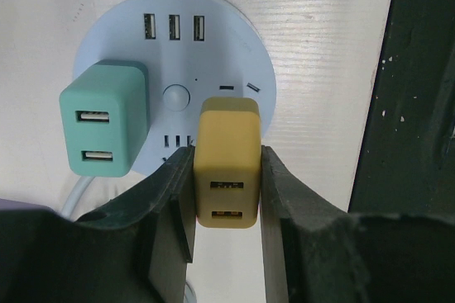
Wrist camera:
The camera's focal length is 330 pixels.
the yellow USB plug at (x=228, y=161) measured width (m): 0.024
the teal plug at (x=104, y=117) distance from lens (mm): 126
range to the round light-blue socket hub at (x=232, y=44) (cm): 16.2
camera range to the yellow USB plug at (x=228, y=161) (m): 0.118
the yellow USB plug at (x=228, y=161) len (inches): 2.1
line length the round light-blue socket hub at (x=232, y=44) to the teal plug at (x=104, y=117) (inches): 2.8
